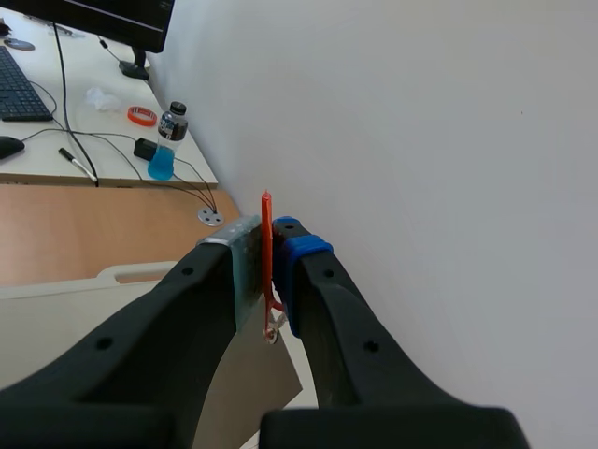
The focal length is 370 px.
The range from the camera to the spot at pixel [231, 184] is 1125 millimetres.
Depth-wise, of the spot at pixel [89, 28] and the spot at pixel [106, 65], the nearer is the spot at pixel [89, 28].
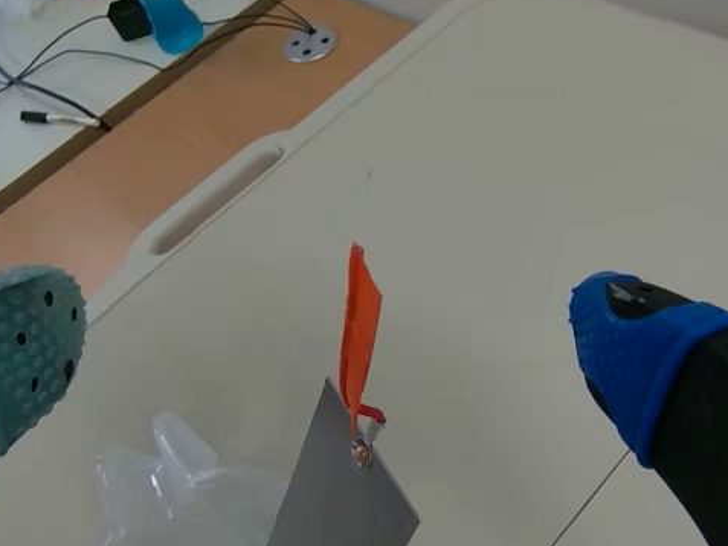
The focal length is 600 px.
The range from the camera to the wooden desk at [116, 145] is 785 millimetres.
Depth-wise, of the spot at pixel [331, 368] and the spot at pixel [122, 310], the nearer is the spot at pixel [331, 368].
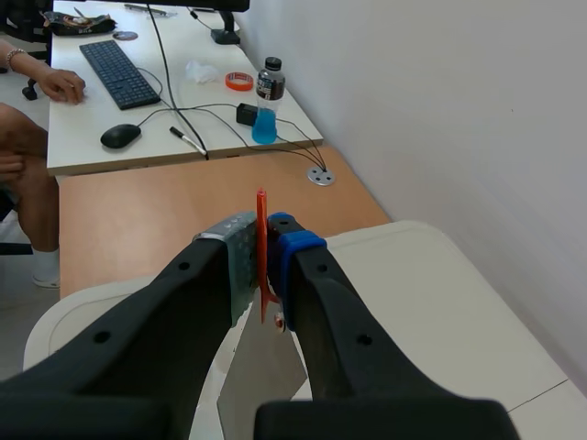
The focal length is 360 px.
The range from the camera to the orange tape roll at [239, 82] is 1170 millimetres.
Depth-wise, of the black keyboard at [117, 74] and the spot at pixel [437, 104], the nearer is the spot at pixel [437, 104].
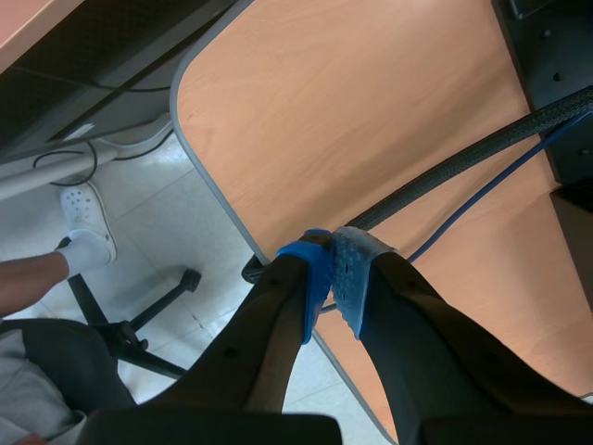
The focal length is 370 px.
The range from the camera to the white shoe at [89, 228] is 1127 millimetres.
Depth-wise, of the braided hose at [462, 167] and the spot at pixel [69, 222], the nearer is the braided hose at [462, 167].
